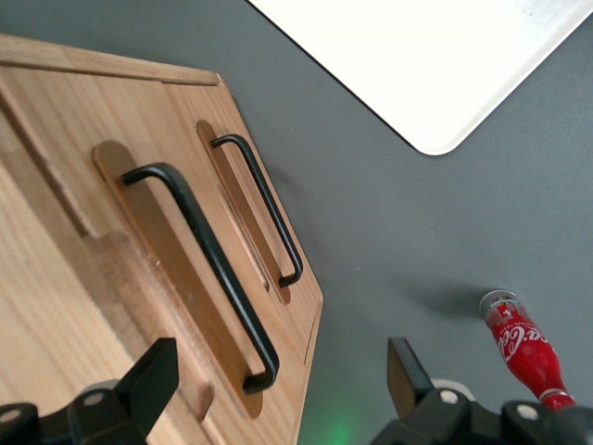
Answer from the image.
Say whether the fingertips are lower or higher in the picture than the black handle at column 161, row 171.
The fingertips are lower in the picture.
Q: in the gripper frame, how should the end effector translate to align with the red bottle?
In its own frame, the gripper should go toward the red bottle by 25.5 cm right and 11.9 cm down.
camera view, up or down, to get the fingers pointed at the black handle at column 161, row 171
Seen from the hand camera, aiming at the black handle at column 161, row 171 calls for a shift up.
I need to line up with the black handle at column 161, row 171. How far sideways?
The off-center distance of the black handle at column 161, row 171 from the gripper centerline is 6.9 cm left.
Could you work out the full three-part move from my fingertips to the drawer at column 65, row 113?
To land the fingertips on the drawer at column 65, row 113, translate the gripper 11.6 cm left, 10.6 cm up and 4.6 cm forward.
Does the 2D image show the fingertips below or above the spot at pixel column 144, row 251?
The fingertips appear below the spot at pixel column 144, row 251 in the 2D image.
